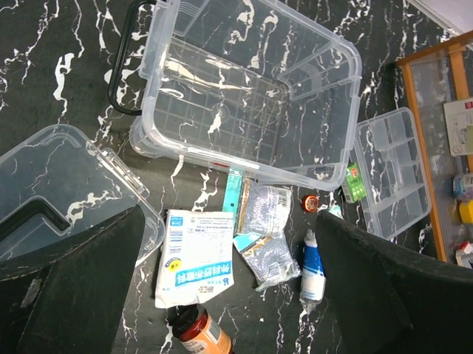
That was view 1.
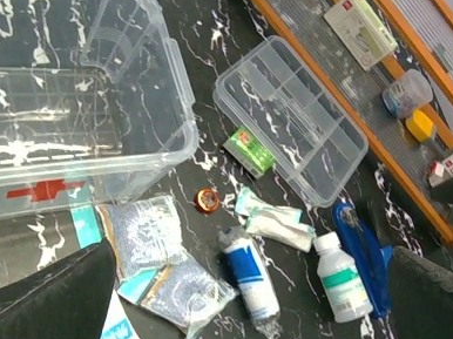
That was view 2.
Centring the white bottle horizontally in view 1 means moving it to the left.
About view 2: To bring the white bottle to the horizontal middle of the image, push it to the left.
